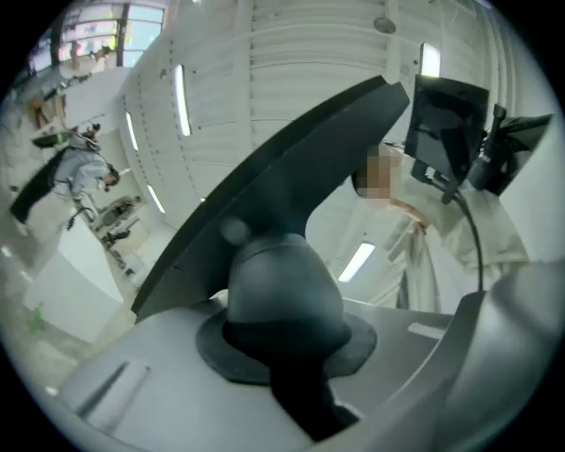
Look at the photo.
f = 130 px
Please report the distance between the lens and the point at column 399, row 247. Use cm. -> 175
The point at column 365, row 222 or the point at column 281, row 111, which one's closer? -> point at column 281, row 111
As seen in the photo, which lies farther from the camera: the point at column 263, row 122 or the point at column 382, row 259? -> point at column 382, row 259
Does the point at column 204, row 189 lie beyond 500 centimetres of the camera? Return a boolean. -> False
Distance from the point at column 365, row 222 to the point at column 177, row 156 in cm? -> 422
Find the distance between the point at column 399, row 247 and the point at column 263, row 122. Use cm. -> 281
camera to the point at column 177, row 156 distance pls
Use cm. -> 254
what's the real distance the point at column 382, row 259 to the point at column 204, row 189
Use cm. -> 407
